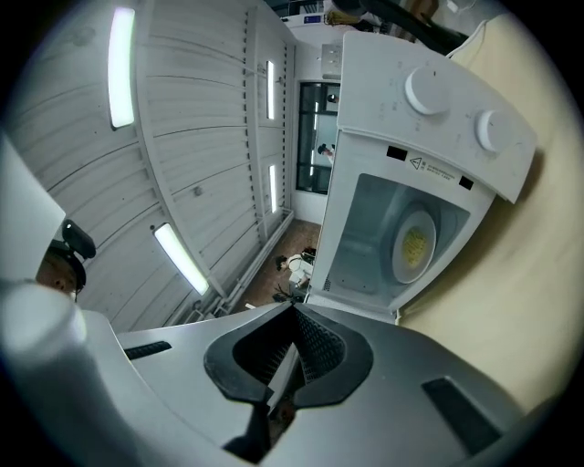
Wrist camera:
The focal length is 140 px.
Give me the depth of pixel (345,109). Reply in plain English. Looking through the camera, pixel (345,109) is about 0.3 feet away.
From this vantage point, how far off is pixel (222,210)? Reply in plain English. The photo places pixel (222,210) at a depth of 7.3 feet.
How far away from the viewer does pixel (227,141) sit? Reply in plain English. Along the camera's viewing axis, pixel (227,141) is 6.2 feet out.
Please compute the straight-line distance between pixel (222,210) and pixel (396,198). Reply in plain English. Going straight from pixel (222,210) to pixel (396,198) covers 7.9 feet.
